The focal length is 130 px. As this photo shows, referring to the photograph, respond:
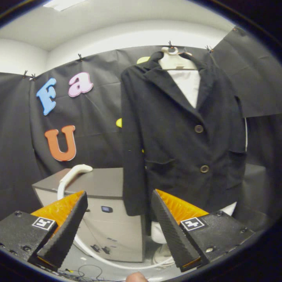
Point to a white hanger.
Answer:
(176, 58)

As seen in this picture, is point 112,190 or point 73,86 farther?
point 73,86

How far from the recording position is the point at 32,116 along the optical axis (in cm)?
75.1

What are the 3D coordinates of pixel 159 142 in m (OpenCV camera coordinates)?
(0.050, 0.004, 0.339)

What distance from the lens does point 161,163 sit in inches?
12.91

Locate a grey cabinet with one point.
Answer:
(99, 184)

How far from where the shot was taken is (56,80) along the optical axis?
29.90 inches

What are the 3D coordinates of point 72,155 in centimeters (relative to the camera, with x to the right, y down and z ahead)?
(-50.5, 12.6, 83.1)

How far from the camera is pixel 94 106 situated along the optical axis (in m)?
0.794

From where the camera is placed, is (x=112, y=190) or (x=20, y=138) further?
(x=20, y=138)

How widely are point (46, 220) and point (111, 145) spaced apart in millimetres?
791

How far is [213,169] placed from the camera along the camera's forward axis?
0.326 meters

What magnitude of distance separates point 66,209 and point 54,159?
0.991m

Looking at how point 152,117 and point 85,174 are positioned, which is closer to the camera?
point 152,117

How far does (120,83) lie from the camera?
780 millimetres

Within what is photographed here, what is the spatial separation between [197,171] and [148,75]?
36.3cm

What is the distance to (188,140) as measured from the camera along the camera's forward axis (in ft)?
1.102

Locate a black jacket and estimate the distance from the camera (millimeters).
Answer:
[181, 133], 338 millimeters

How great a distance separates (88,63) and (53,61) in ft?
1.690

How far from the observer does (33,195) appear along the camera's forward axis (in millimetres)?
654
